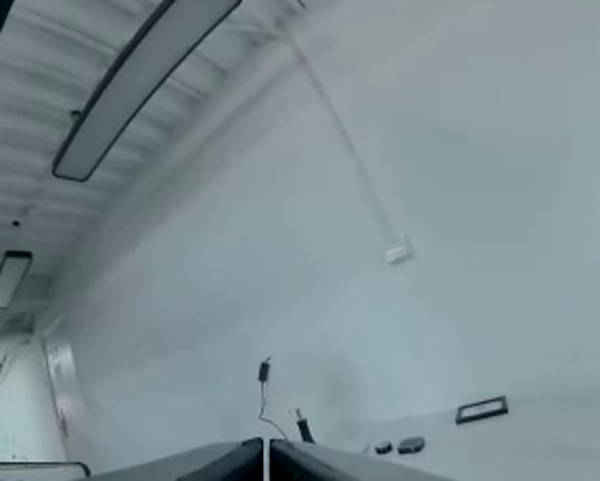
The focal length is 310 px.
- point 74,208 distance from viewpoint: 2.04 meters.
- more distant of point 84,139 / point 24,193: Point 24,193.
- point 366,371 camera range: 1.07 meters.
